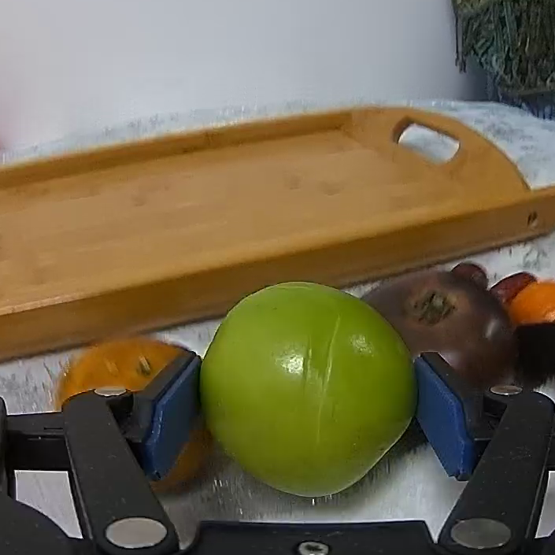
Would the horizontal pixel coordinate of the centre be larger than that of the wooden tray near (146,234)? yes
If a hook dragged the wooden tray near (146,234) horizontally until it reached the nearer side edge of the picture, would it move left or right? left
